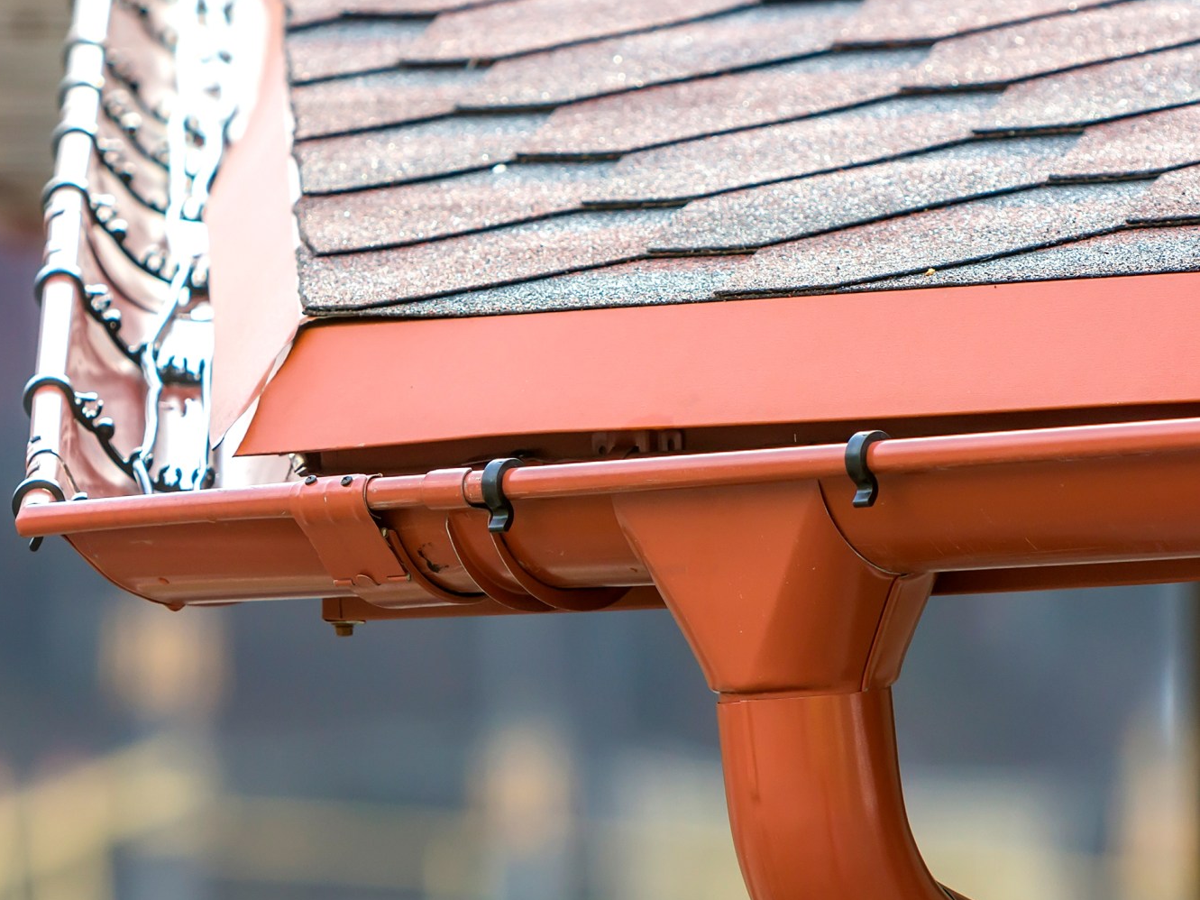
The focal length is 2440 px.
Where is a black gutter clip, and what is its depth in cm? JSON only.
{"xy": [862, 466], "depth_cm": 130.8}
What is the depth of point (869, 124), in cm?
160.2
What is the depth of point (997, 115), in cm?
157.9
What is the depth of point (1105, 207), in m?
1.466
